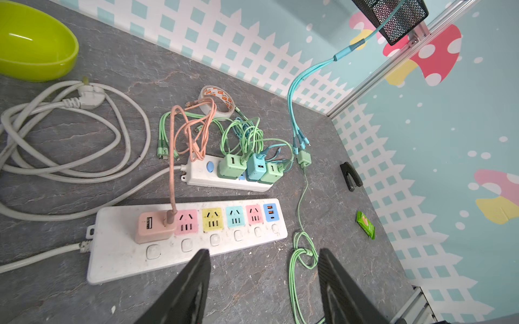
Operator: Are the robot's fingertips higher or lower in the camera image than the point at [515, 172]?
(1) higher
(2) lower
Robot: (2)
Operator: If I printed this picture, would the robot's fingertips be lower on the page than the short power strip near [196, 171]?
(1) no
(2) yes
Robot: (2)
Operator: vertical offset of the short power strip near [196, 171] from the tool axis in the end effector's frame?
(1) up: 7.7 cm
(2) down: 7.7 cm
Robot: (2)
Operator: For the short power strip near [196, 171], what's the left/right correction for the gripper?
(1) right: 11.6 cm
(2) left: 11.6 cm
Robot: (2)
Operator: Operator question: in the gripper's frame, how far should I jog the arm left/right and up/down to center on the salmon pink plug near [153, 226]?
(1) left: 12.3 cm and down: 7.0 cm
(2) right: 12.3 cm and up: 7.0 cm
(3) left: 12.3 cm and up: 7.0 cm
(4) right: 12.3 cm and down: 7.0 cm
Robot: (1)
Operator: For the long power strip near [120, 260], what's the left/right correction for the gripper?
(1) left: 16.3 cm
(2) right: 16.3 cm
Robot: (1)
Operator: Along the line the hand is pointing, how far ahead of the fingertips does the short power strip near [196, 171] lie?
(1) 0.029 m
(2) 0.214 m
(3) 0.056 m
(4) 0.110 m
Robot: (2)
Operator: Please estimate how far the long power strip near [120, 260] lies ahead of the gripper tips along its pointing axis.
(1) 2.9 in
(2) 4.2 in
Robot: (1)
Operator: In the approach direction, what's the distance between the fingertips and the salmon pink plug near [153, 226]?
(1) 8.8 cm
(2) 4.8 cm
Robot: (1)
